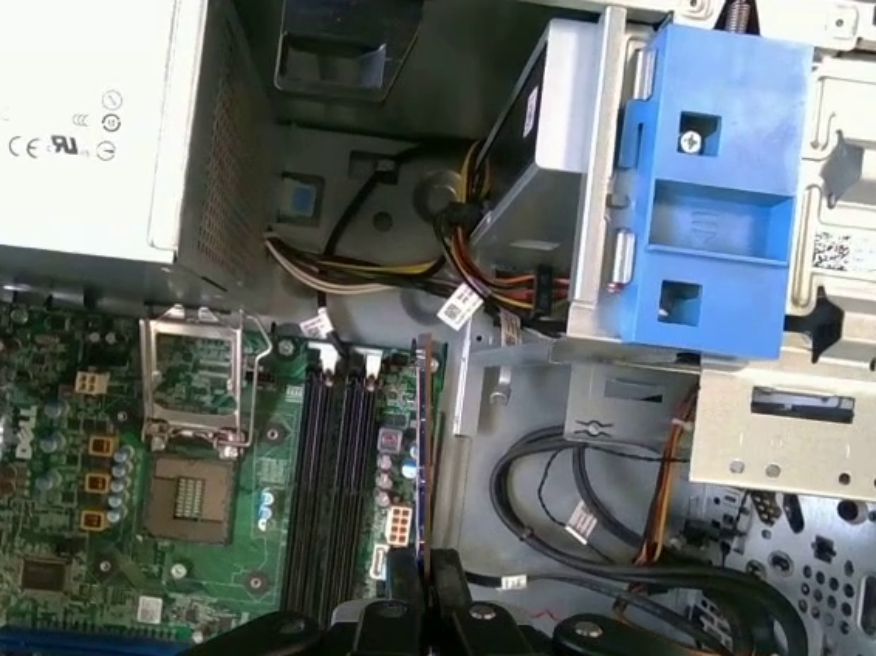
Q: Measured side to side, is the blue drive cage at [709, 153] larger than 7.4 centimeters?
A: no
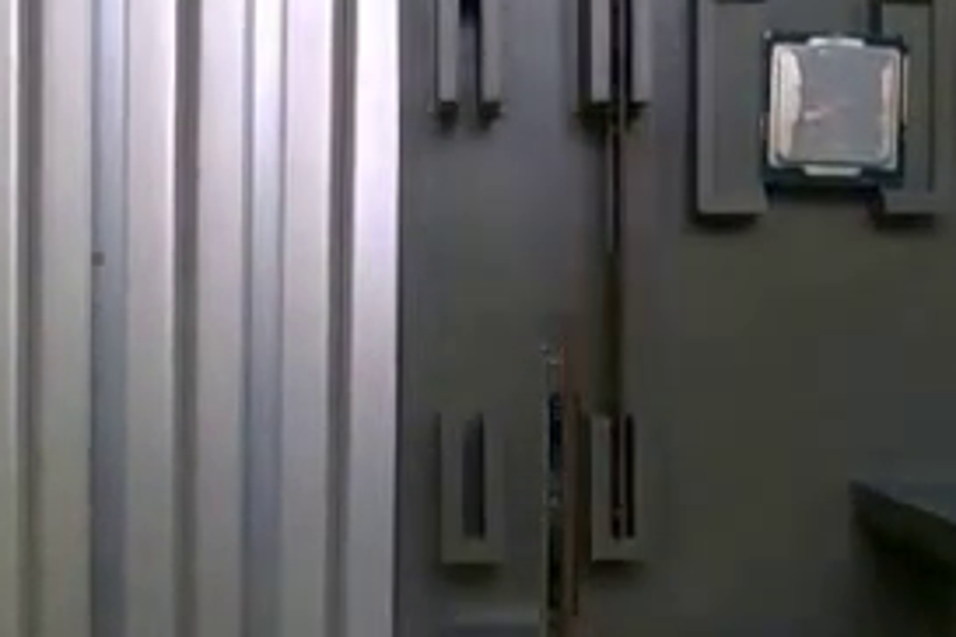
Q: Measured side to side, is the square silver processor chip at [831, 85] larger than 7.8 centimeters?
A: no
